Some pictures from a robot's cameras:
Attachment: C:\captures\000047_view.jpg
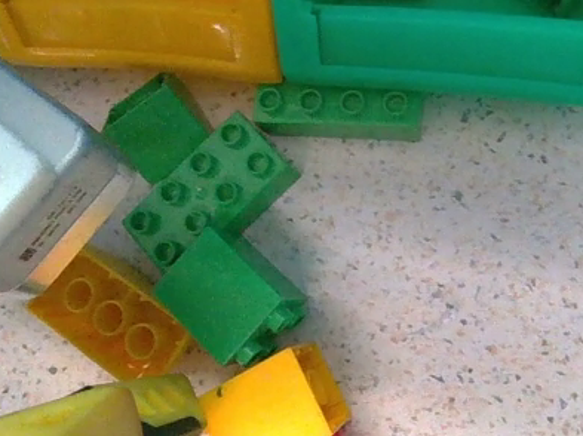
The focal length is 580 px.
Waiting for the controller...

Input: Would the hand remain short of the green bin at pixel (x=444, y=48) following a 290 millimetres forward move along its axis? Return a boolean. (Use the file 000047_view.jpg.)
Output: False
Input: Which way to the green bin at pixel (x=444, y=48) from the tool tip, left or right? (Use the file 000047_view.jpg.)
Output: Right.
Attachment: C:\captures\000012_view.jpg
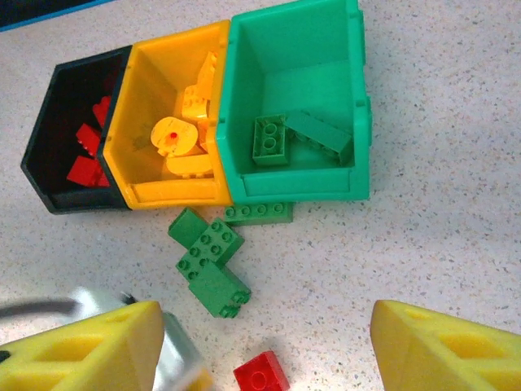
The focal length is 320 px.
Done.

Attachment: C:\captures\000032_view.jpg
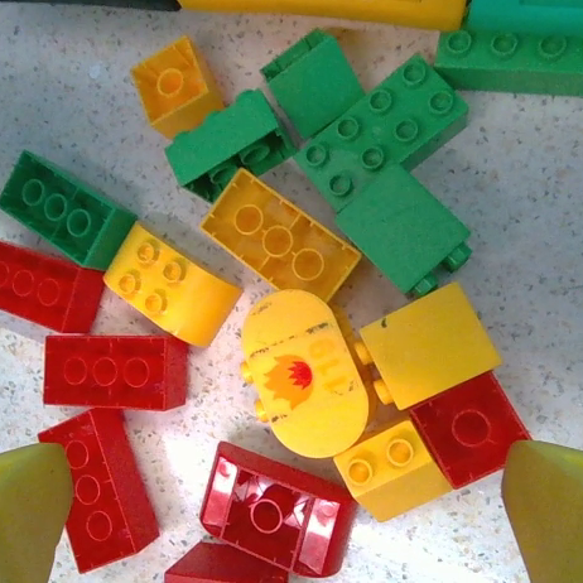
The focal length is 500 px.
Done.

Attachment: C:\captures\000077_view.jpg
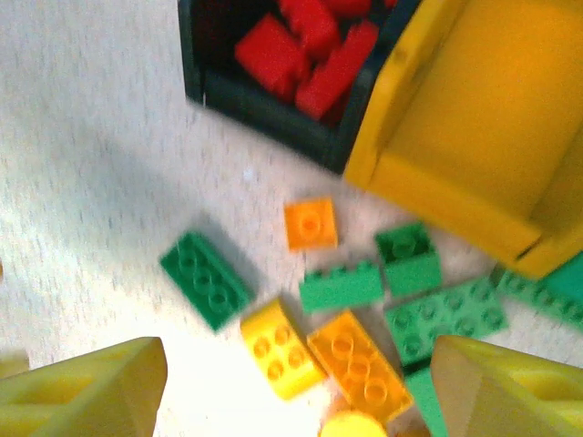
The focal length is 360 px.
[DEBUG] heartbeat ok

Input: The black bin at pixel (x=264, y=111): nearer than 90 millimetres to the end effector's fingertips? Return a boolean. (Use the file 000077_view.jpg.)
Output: False
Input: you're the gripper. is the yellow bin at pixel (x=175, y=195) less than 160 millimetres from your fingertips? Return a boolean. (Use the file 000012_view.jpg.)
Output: False
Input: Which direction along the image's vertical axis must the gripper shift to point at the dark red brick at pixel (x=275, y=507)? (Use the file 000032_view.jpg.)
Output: Down.
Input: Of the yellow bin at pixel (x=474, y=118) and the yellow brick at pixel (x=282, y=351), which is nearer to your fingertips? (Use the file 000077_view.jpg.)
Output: The yellow brick.
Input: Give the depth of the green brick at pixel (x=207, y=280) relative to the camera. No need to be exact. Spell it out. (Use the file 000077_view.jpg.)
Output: Two hundred thirty-eight millimetres.
